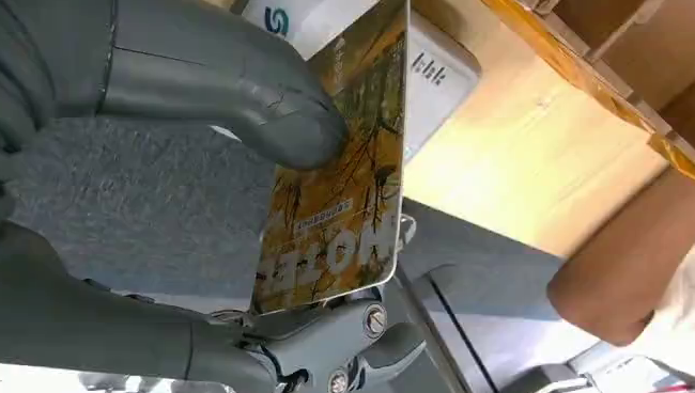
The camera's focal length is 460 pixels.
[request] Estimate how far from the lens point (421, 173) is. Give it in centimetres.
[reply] 34.0 cm
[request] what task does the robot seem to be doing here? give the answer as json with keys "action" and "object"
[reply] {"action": "holding", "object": "patterned card"}
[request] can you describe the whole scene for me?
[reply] a dark grey robotic hand is gripping a yellow-brown card with a tree-like pattern and pale lettering on it. behind it there's a white device with rounded corners, a light wooden surface and a grey textured area. part of a person's arm shows on the right, near a wooden structure with compartments.
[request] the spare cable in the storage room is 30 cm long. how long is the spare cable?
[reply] 30 cm
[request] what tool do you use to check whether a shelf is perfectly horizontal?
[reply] a spirit level
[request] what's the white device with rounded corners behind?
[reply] it's behind the patterned card held by the robotic hand.
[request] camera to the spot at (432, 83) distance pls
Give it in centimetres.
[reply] 24.1 cm
